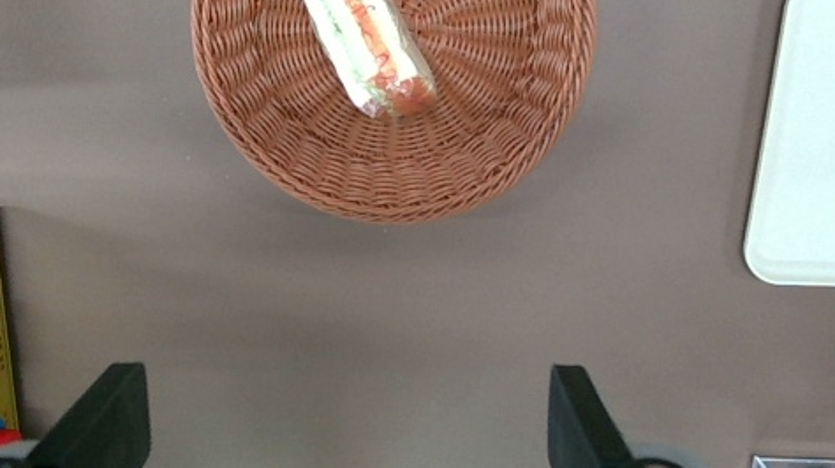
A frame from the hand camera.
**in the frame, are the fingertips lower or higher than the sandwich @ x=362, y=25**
lower

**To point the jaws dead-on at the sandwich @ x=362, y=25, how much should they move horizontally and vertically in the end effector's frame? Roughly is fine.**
1 cm left, then 9 cm up

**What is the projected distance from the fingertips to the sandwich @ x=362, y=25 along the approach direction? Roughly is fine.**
31 cm

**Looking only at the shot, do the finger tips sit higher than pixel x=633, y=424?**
yes

